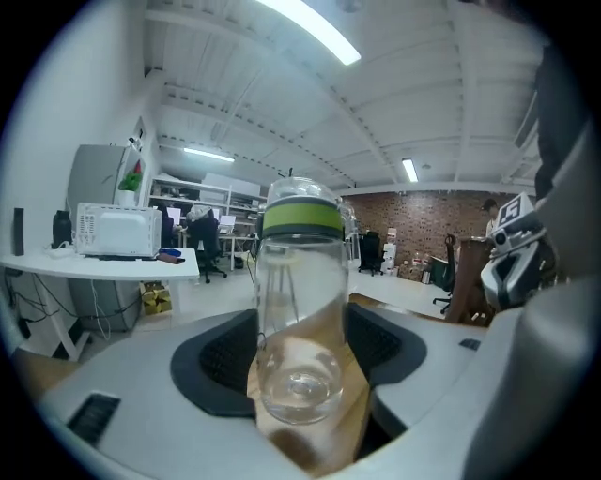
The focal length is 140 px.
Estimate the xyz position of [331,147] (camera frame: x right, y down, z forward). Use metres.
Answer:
(0.674, -2.106, 2.898)

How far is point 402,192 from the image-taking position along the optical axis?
3642 millimetres

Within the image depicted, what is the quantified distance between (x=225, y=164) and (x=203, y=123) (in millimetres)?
1770

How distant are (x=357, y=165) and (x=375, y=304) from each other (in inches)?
157.68

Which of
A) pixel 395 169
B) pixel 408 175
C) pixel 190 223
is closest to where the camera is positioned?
pixel 190 223

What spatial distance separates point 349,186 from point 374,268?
288.8cm

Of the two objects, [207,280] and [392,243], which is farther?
[392,243]

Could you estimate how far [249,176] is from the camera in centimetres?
443.7

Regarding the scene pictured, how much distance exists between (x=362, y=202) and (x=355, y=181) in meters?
0.818

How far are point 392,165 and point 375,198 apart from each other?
1315 millimetres

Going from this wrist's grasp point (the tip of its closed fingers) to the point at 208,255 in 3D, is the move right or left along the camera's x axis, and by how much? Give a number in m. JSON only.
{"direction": "left", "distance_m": 1.496}

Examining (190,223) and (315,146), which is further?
(315,146)

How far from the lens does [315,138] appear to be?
260.9 cm

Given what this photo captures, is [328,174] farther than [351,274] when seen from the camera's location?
Yes

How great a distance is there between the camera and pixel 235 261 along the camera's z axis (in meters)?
3.075

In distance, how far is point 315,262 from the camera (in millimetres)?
73

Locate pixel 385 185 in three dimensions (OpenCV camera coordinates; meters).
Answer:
(2.642, -1.703, 3.941)

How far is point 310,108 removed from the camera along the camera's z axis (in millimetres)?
1798

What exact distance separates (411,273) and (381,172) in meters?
2.964

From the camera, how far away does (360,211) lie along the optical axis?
4.539 metres

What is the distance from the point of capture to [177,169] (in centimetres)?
317.7

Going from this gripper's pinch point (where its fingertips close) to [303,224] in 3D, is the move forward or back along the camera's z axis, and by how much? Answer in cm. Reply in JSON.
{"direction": "back", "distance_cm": 3.2}

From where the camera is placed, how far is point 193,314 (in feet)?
3.843

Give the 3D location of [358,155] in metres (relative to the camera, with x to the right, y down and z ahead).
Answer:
(1.367, -2.033, 3.006)

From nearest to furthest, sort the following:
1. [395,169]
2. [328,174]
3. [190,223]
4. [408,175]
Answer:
[190,223] → [408,175] → [395,169] → [328,174]

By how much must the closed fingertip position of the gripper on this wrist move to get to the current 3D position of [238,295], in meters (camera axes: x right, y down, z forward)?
(-0.862, 0.725, 1.658)

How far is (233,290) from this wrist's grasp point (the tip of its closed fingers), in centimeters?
217.2
